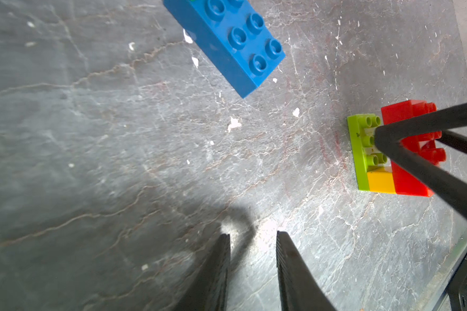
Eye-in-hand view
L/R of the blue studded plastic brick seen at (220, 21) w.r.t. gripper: Left
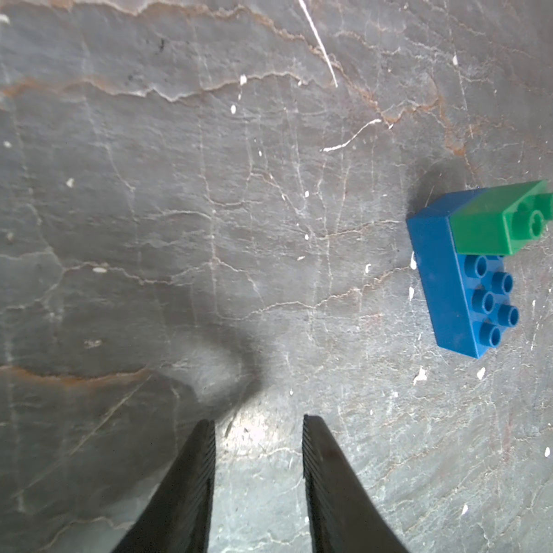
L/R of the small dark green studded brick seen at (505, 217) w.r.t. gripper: Right
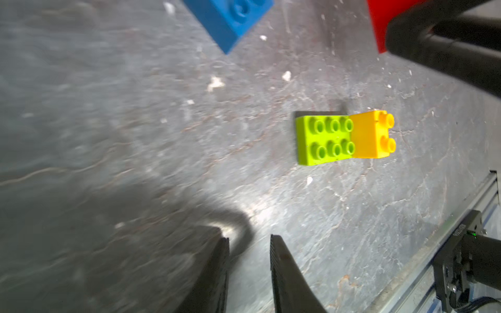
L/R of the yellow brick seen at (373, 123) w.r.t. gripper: Right
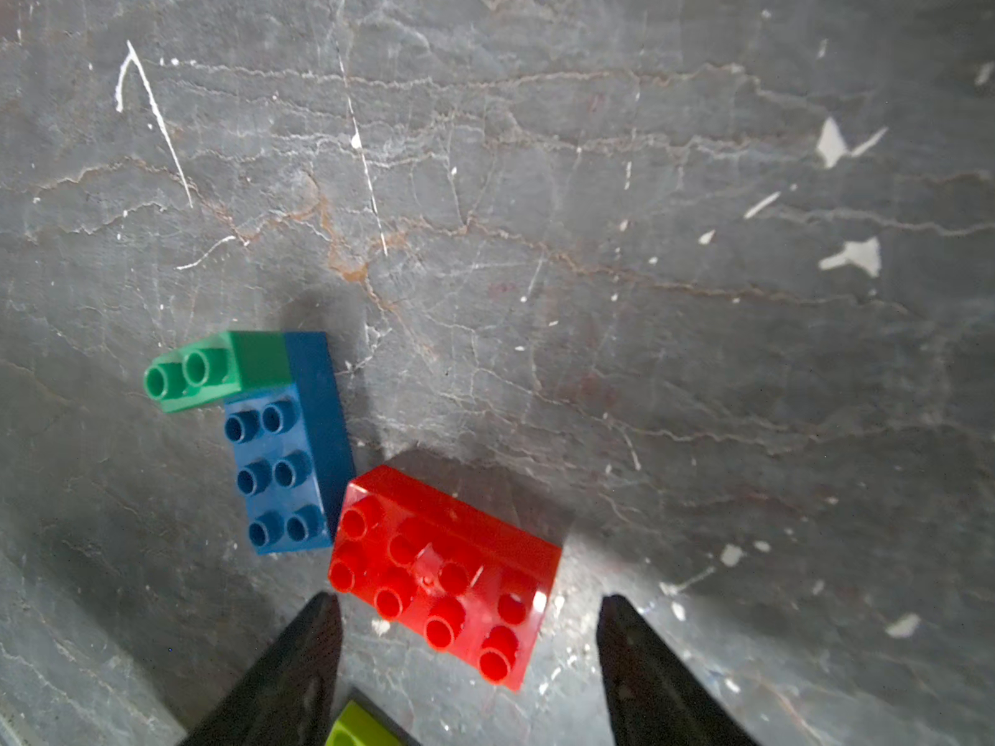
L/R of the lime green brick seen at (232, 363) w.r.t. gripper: Left
